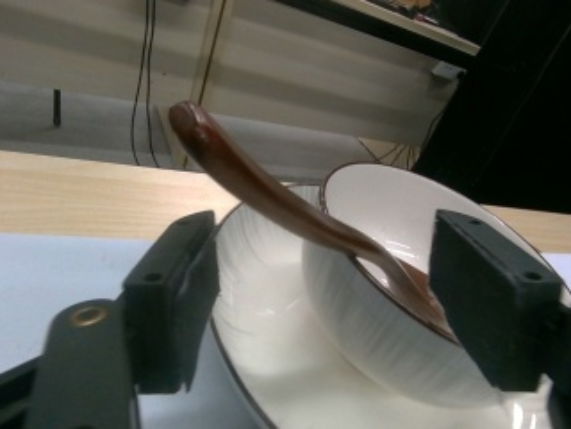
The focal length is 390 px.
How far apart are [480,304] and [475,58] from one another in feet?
4.283

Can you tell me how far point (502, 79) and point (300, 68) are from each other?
0.664 m

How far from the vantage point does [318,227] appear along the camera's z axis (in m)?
0.100

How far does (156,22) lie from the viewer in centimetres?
110.1

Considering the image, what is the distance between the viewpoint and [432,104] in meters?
1.774

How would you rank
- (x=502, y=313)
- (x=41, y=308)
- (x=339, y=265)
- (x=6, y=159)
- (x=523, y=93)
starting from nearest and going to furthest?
(x=502, y=313)
(x=339, y=265)
(x=41, y=308)
(x=6, y=159)
(x=523, y=93)

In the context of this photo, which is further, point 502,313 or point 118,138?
point 118,138

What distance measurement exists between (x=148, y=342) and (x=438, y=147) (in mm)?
1440

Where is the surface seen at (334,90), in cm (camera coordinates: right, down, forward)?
(19.3, -48.7, 151.9)

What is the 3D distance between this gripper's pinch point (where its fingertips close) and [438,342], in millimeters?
47

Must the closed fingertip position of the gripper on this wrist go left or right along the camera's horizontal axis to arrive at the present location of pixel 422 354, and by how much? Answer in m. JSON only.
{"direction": "right", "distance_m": 0.032}

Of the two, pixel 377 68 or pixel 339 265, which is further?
pixel 377 68

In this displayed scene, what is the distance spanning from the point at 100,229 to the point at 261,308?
111 mm

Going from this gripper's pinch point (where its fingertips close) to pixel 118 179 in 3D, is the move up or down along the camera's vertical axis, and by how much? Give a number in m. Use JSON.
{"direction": "up", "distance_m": 0.032}

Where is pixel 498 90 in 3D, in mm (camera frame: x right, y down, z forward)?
(686, -399, 1233)

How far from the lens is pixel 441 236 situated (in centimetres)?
9.1

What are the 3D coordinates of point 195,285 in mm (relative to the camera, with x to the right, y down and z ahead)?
(-19, 15, 81)

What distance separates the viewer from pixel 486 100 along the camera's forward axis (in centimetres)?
125.6

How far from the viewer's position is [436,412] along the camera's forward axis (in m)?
0.172

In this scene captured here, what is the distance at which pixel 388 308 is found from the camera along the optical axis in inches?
4.69

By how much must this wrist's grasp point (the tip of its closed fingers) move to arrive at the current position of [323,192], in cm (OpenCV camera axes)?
(0.5, -1.6, 4.0)

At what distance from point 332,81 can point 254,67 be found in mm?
332

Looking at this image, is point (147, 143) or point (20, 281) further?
point (147, 143)

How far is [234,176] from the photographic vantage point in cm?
7.3

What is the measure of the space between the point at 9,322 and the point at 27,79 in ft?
3.880

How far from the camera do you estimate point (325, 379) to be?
0.164m

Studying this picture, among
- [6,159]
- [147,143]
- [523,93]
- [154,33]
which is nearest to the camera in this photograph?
[6,159]
